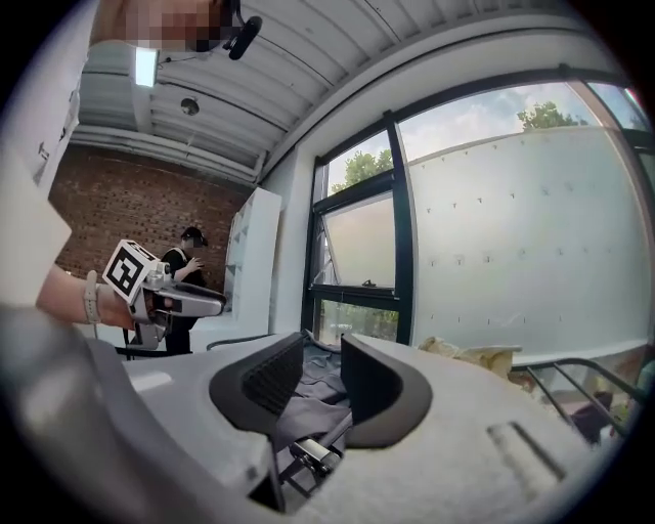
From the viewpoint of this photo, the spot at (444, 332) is 659 mm away.
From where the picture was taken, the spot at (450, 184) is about 703 mm away.
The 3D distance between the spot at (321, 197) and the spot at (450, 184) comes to 1180 mm.
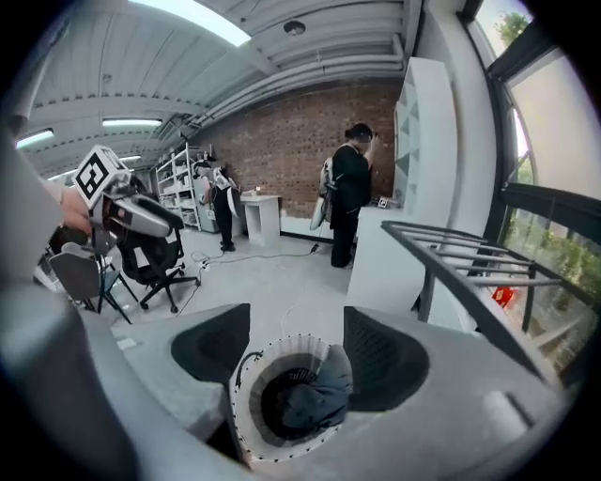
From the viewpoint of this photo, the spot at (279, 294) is 1236 mm away.
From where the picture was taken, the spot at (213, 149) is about 2584 mm away.
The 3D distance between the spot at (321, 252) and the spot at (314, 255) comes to 137 mm.
